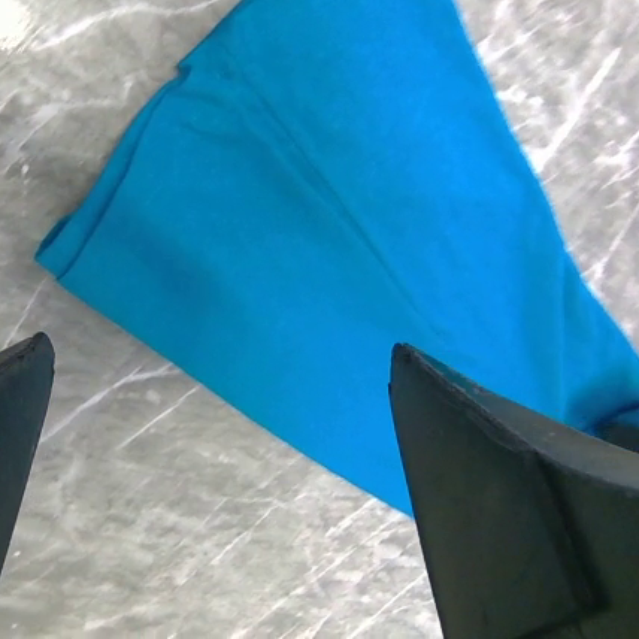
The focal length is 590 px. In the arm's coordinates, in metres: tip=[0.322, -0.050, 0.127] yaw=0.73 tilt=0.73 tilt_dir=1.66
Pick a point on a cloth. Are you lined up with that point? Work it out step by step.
Cloth: pixel (323, 199)
Going straight down, the gripper lands at: (104, 251)
Gap right in the image ≈ 0.107 m
Gap up in the image ≈ 0.016 m
Image right, in the arm's axes = (cos(yaw), sin(yaw)) = (cos(0.73), sin(0.73)) = (0.745, 0.667)
Image up, in the arm's axes = (-sin(yaw), cos(yaw)) = (-0.667, 0.745)
Move = gap right × image right + gap up × image up = 0.107 × (0.745, 0.667) + 0.016 × (-0.667, 0.745) = (0.069, 0.083) m
Target = tip + move = (0.322, -0.050) + (0.069, 0.083) = (0.391, 0.033) m
Distance to move = √(0.069² + 0.083²) = 0.108 m
Lined up (within 0.02 m)? 0.108 ≥ 0.02, so no
